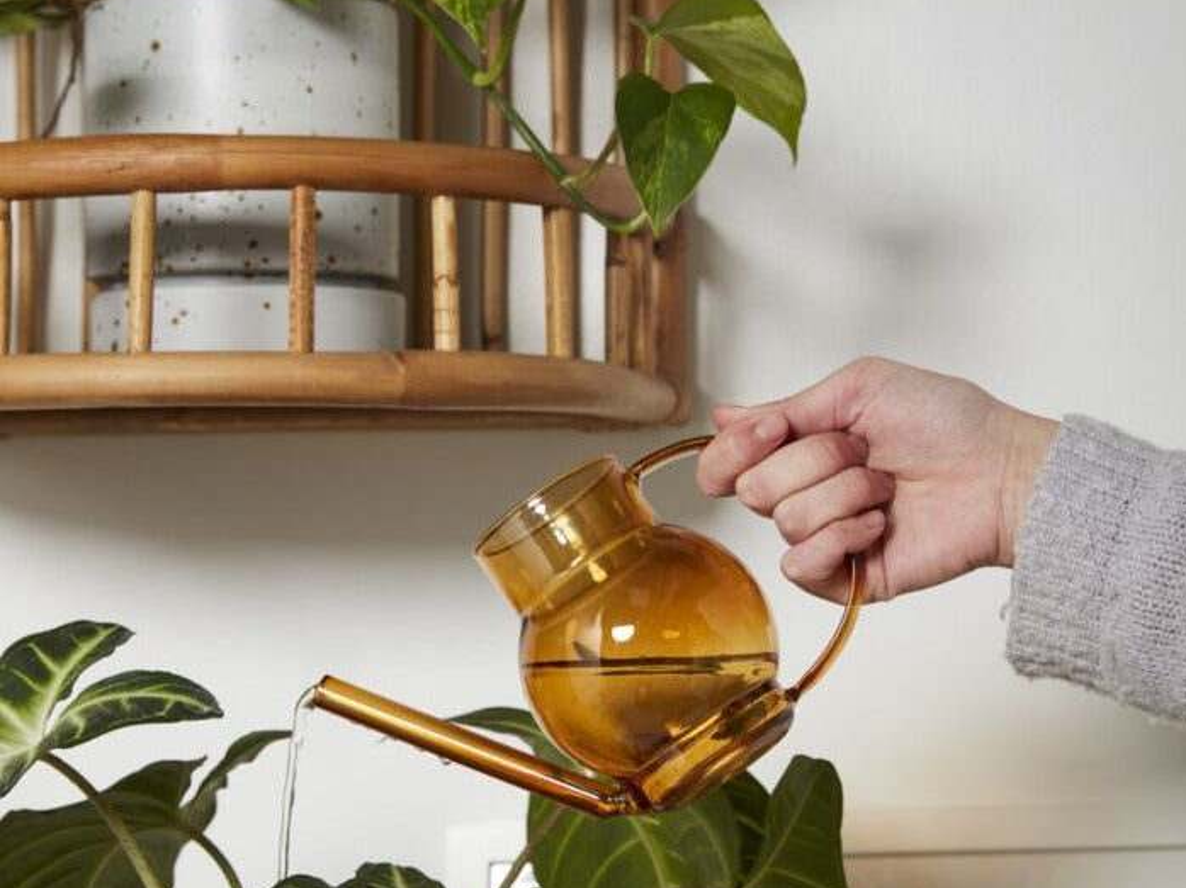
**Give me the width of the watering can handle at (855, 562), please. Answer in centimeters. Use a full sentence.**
Edge to edge, the watering can handle at (855, 562) spans 5.3 cm.

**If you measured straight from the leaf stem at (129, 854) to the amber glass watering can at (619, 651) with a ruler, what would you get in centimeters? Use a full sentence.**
The amber glass watering can at (619, 651) lies at a distance from the leaf stem at (129, 854) of about 22.1 cm.

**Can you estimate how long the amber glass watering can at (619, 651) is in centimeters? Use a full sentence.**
Physically, the amber glass watering can at (619, 651) is about 17.7 cm in length.

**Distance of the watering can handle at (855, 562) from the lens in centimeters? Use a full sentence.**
The z-distance from the camera to the watering can handle at (855, 562) is 104.1 cm.

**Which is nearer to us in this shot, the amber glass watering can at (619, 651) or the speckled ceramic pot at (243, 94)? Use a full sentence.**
When the amber glass watering can at (619, 651) and the speckled ceramic pot at (243, 94) are compared by distance to the camera, the closer is the amber glass watering can.

